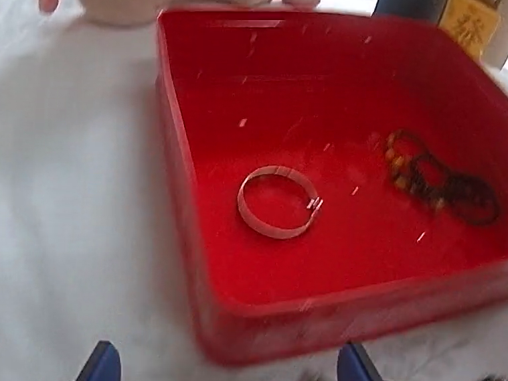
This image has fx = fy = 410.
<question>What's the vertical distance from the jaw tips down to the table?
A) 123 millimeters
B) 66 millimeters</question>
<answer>B) 66 millimeters</answer>
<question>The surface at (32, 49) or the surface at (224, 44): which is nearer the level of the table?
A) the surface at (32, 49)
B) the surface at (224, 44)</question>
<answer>A) the surface at (32, 49)</answer>
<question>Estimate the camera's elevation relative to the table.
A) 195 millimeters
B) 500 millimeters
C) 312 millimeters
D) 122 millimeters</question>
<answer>A) 195 millimeters</answer>
